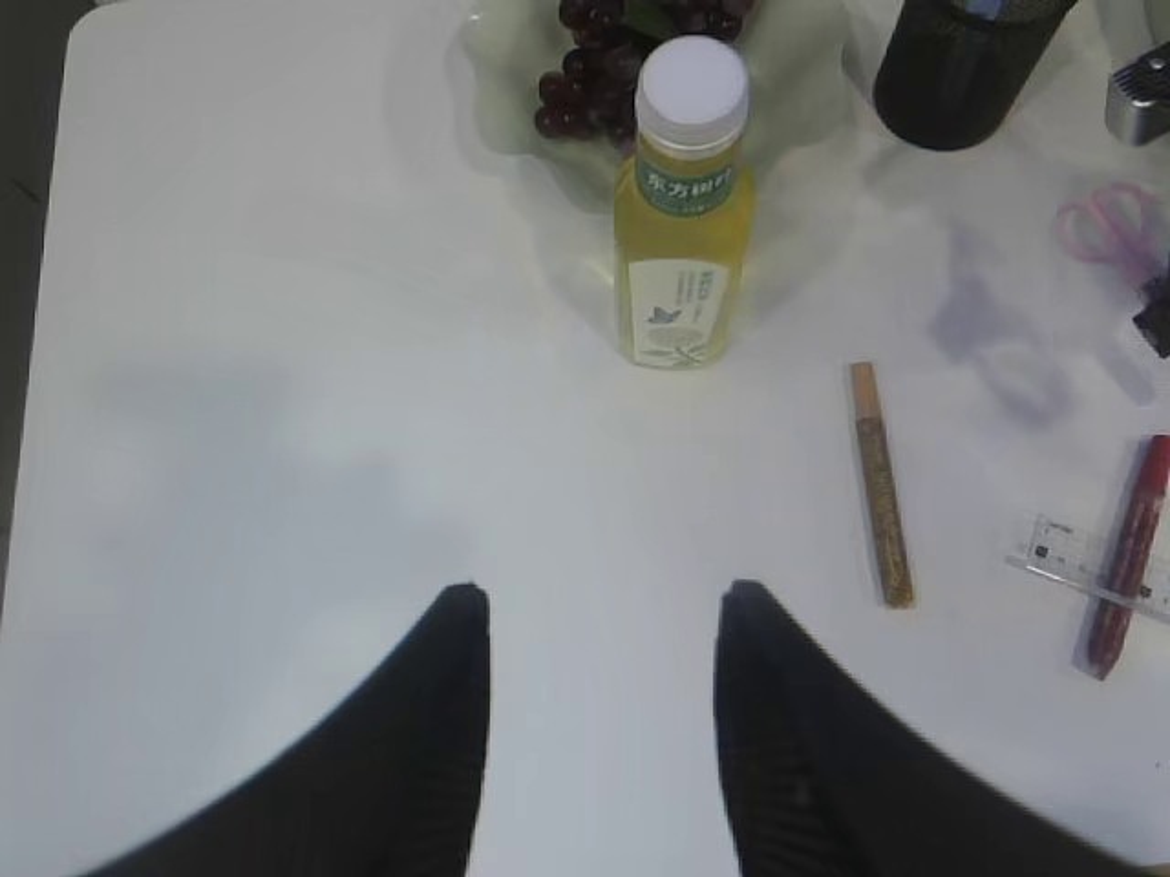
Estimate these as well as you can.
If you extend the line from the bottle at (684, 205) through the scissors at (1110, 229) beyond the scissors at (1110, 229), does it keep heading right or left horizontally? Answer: right
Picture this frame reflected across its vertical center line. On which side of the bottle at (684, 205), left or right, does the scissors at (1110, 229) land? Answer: left
